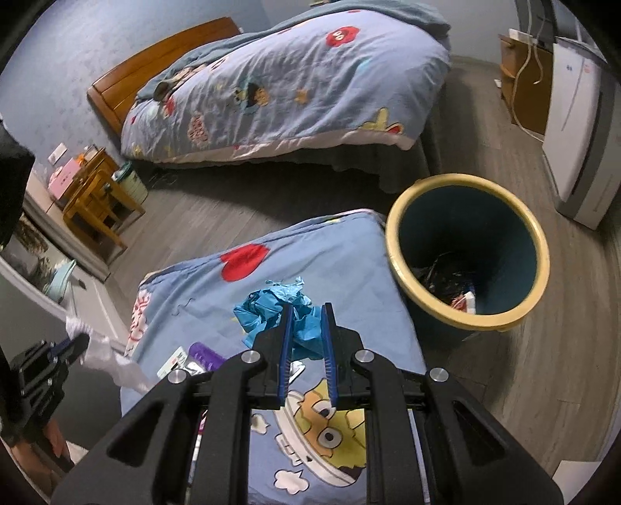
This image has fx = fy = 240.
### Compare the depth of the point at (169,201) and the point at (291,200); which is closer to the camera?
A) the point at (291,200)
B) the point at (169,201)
A

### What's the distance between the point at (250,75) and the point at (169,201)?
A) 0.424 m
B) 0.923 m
B

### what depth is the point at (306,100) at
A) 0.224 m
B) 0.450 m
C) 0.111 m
B

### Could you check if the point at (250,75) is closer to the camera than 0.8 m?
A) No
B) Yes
B

